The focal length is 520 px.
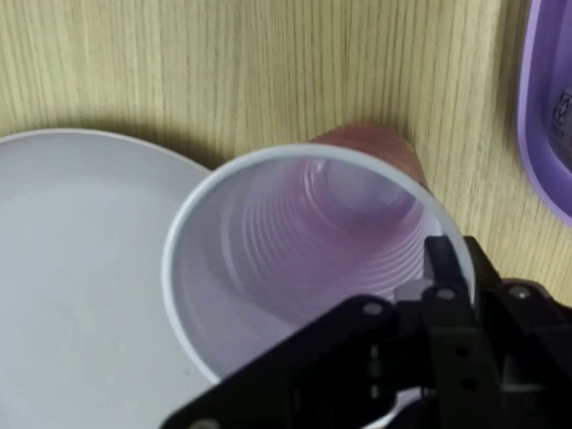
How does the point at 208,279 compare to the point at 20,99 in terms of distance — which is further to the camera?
the point at 20,99

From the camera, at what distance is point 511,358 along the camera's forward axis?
0.114 metres

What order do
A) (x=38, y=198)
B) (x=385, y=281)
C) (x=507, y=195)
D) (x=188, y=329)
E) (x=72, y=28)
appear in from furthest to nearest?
(x=38, y=198) → (x=72, y=28) → (x=507, y=195) → (x=385, y=281) → (x=188, y=329)

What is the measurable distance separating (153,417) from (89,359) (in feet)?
0.182

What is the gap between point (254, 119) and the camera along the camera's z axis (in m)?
0.275

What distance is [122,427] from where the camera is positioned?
0.360m

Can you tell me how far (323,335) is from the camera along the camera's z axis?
0.111 m

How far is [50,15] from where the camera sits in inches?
11.01

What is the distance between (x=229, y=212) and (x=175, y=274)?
1.21 inches

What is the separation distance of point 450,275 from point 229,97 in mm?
173

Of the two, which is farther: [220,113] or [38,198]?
[38,198]

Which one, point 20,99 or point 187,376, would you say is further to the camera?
point 187,376

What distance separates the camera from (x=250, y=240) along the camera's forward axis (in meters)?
0.190

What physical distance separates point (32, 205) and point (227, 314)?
19.4 cm

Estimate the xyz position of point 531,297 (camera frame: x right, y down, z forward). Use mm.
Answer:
(59, 20, 120)

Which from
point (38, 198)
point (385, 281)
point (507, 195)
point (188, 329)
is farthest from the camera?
point (38, 198)

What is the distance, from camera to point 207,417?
91 millimetres

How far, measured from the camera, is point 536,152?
0.761ft

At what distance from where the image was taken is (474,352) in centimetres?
9.4

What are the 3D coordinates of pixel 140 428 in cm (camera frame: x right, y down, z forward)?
(-9.4, 14.1, 35.7)

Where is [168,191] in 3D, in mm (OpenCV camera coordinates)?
(-63, -13, 294)

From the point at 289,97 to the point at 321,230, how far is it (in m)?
0.075

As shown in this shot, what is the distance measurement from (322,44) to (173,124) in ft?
0.296
